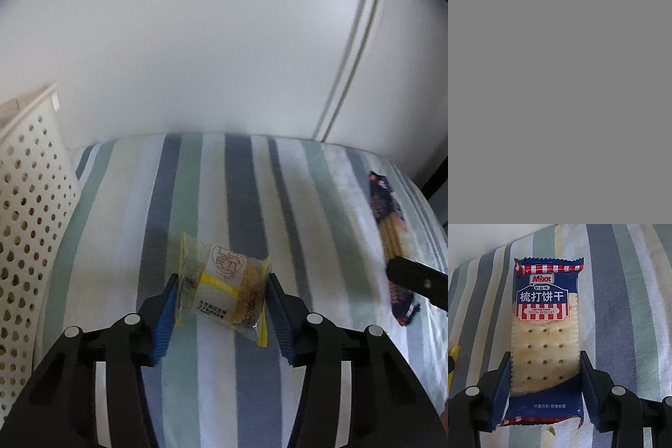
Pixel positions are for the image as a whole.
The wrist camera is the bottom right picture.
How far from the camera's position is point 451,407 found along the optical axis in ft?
0.210

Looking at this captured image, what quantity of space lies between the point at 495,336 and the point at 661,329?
0.483 ft

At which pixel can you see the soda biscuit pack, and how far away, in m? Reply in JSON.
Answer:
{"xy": [546, 333], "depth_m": 0.113}

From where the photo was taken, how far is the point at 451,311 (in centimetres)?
21.7

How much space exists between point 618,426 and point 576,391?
4.6 centimetres

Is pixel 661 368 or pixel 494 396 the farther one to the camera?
pixel 661 368

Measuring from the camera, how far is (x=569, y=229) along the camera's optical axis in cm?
18.7

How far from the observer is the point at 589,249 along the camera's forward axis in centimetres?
16.7

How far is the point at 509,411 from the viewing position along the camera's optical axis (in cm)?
10.0

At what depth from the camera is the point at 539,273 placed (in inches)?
4.70

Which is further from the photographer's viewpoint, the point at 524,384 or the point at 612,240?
the point at 612,240

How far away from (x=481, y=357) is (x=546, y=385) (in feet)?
0.308

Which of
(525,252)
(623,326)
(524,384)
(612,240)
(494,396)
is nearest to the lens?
(494,396)

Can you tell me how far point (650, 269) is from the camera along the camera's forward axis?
13.6 cm

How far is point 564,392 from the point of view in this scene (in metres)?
0.109

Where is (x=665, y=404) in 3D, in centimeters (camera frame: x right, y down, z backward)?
(4.9, 3.4, -7.1)

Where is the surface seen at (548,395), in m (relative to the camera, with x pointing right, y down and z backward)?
(-0.006, 0.036, -0.107)

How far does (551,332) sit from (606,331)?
46 mm
